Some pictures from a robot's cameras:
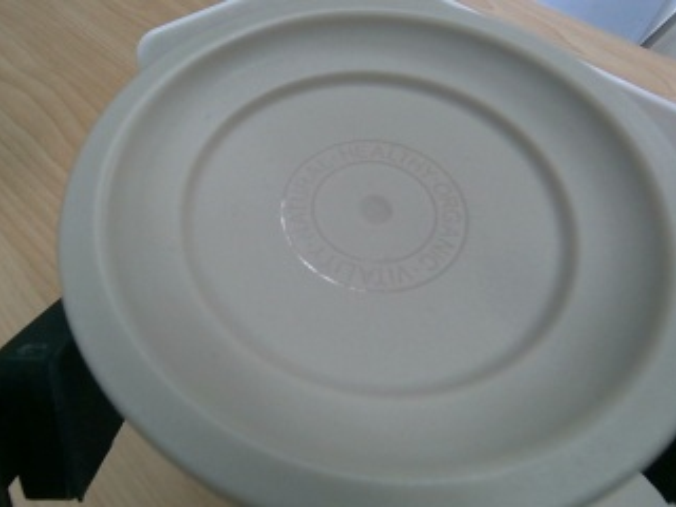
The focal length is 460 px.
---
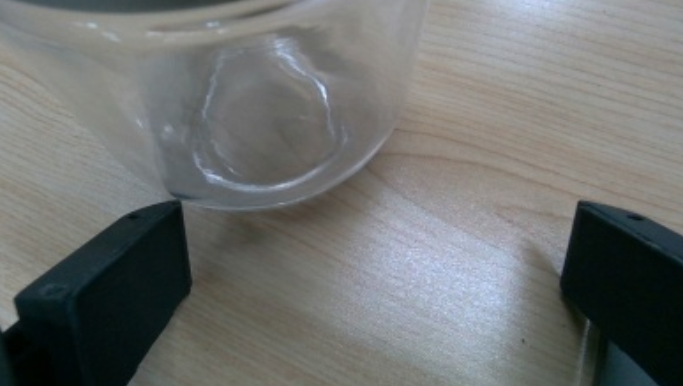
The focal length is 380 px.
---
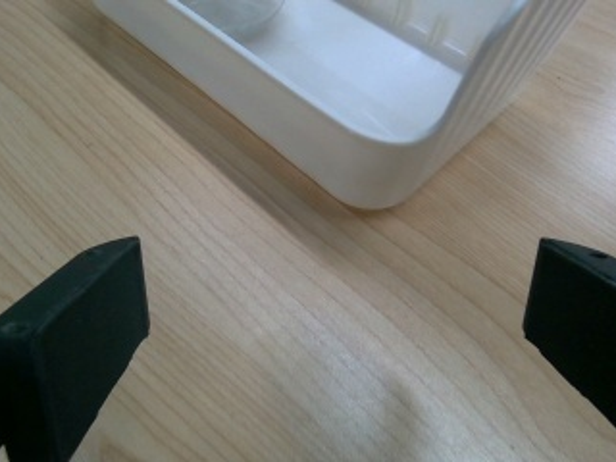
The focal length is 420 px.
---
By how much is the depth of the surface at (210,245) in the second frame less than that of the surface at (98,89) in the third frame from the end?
18.6 cm
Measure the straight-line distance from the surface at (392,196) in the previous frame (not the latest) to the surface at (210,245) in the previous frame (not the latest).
5.3 cm
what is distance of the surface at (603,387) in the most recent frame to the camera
7.6 cm
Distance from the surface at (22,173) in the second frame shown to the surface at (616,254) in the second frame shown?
15.6 cm
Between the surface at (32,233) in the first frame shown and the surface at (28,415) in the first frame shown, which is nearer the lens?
the surface at (28,415) in the first frame shown
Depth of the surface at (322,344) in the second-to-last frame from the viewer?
9.3 cm
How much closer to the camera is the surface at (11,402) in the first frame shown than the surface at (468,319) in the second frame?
3.2 cm
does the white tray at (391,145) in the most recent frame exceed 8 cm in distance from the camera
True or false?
true
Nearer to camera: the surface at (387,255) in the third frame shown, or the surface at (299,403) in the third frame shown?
the surface at (299,403) in the third frame shown
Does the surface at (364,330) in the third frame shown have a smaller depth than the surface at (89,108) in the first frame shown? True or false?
true
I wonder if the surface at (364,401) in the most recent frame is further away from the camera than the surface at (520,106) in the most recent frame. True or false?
false
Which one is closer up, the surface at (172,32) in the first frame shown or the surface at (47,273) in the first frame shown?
the surface at (172,32) in the first frame shown
